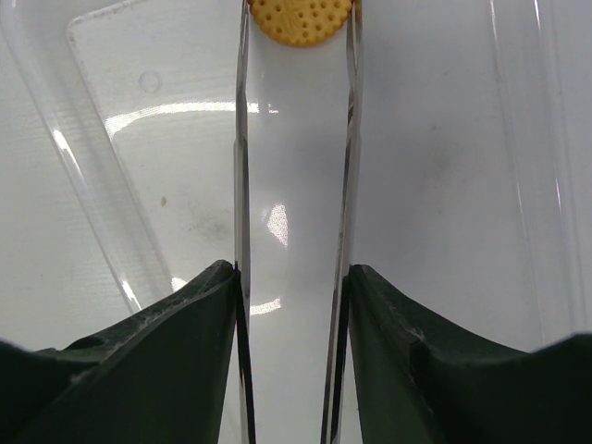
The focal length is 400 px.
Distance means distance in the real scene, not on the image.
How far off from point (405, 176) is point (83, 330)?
8.27 inches

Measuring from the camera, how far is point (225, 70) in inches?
7.87

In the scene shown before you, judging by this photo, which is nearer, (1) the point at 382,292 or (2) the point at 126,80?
(1) the point at 382,292

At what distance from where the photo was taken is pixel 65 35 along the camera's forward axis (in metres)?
0.193

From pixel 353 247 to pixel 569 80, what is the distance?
143 millimetres

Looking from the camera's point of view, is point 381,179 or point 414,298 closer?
point 381,179

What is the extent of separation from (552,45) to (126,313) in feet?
0.905

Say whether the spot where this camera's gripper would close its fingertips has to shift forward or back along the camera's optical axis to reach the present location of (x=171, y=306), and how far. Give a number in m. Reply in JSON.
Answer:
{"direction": "back", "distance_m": 0.053}

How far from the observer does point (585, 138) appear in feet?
0.704

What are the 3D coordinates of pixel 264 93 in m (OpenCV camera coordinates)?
(-0.016, -0.066, 0.204)

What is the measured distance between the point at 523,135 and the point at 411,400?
0.636 ft

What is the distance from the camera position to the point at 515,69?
8.01 inches

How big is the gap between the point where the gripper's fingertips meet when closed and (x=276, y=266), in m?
0.083

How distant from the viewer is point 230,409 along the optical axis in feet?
0.851

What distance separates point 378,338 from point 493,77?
0.172m

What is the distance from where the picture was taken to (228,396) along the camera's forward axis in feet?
0.842

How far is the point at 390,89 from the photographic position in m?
0.205

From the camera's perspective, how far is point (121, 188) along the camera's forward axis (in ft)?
0.707

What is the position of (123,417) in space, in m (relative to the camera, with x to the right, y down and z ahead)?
(-0.025, 0.028, 0.057)

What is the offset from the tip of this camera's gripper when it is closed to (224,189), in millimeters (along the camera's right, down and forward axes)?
(-37, -35, 68)

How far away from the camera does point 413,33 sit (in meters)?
0.197

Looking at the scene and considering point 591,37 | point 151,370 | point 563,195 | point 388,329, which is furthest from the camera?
point 563,195

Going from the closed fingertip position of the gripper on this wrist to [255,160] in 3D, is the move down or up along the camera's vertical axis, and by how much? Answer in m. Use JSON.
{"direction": "up", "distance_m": 0.050}

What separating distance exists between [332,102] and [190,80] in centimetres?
7.3

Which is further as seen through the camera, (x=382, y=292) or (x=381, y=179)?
(x=381, y=179)

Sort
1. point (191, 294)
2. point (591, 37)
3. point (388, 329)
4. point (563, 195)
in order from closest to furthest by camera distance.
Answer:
1. point (388, 329)
2. point (191, 294)
3. point (591, 37)
4. point (563, 195)

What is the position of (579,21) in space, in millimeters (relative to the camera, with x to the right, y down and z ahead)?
(143, -101, 197)
